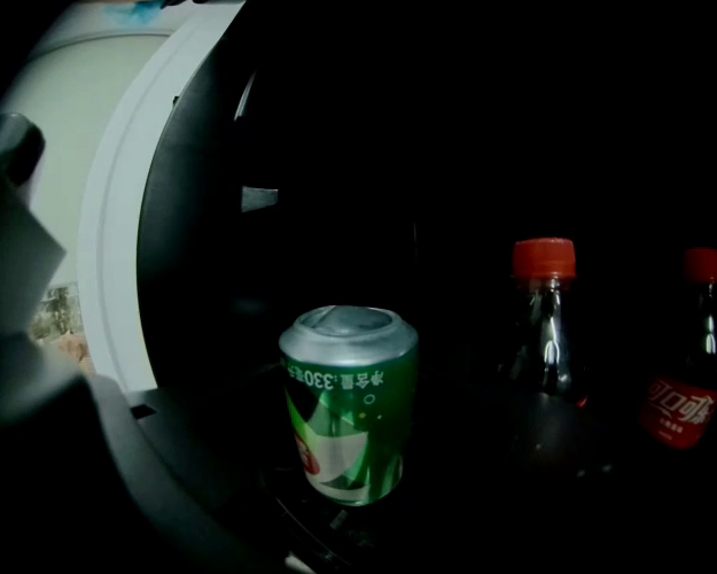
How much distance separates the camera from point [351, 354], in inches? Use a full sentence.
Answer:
The camera sees point [351, 354] at a depth of 2.2in.
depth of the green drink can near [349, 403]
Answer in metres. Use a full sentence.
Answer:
The green drink can near [349, 403] has a depth from the camera of 0.054m.
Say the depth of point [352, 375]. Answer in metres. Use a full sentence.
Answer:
The z-distance from the camera to point [352, 375] is 0.053m.
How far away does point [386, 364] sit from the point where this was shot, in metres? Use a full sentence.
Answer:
The camera is separated from point [386, 364] by 0.057m.
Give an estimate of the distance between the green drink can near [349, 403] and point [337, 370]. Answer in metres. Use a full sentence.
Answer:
Point [337, 370] lies at a distance from the green drink can near [349, 403] of about 0.014m.
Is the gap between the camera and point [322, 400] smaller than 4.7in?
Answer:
yes
